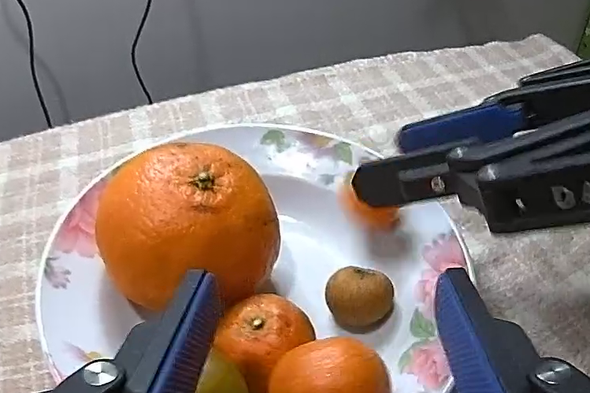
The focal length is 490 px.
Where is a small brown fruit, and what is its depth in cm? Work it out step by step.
Location: (360, 297)
Endpoints: (325, 298), (393, 298)
Size in pixels = 393 - 325 = 68 px
Physical size ≈ 2.7 cm
Depth = focal length * physical size / size in pixels = 490 * 2.7 / 68 = 19.5 cm
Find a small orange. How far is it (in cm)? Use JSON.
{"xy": [259, 328], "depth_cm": 15.5}
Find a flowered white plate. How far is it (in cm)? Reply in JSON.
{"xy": [84, 318], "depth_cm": 16.3}
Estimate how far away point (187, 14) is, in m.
0.472
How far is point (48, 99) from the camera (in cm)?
45.0
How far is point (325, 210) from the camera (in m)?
0.235
